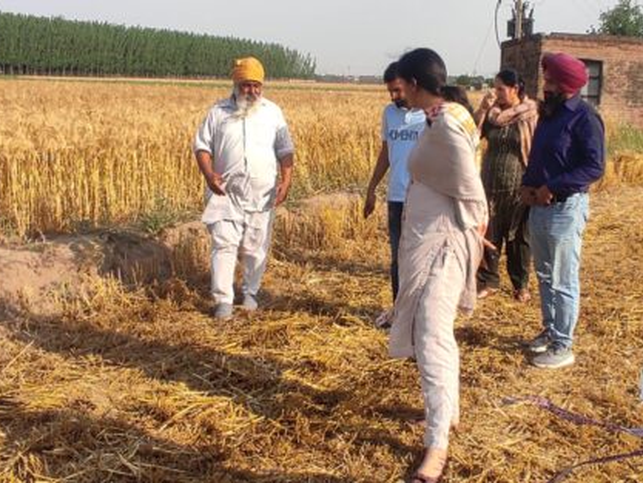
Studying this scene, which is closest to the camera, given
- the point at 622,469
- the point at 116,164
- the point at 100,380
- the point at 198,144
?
the point at 622,469

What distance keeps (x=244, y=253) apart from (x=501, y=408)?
2.40 m

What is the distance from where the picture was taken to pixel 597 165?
4.13 meters

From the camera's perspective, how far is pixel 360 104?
68.3 feet

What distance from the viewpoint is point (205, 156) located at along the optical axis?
5369 mm

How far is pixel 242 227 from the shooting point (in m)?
5.55

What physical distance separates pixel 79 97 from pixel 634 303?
23.6 m

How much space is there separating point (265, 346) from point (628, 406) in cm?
226

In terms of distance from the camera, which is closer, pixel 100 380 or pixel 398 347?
pixel 398 347

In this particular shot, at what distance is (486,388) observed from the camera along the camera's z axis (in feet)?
13.8

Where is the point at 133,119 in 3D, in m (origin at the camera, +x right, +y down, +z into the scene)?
(-2.64, -1.72, 10.82)

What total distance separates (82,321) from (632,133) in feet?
47.3

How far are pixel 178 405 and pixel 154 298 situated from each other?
205cm

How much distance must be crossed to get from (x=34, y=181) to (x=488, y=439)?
492cm

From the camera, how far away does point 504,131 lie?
5506 mm

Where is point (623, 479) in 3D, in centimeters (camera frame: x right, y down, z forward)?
(135, 107, 323)

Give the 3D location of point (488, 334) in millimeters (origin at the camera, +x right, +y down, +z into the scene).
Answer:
(1157, 644, 5096)

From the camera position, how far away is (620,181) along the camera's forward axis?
11.6 meters

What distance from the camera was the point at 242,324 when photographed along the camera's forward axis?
537cm

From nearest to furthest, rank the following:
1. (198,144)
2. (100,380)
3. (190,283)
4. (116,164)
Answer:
(100,380) < (198,144) < (190,283) < (116,164)

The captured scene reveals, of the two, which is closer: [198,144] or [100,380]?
[100,380]

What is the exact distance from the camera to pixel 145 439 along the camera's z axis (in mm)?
3684

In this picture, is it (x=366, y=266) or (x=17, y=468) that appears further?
(x=366, y=266)
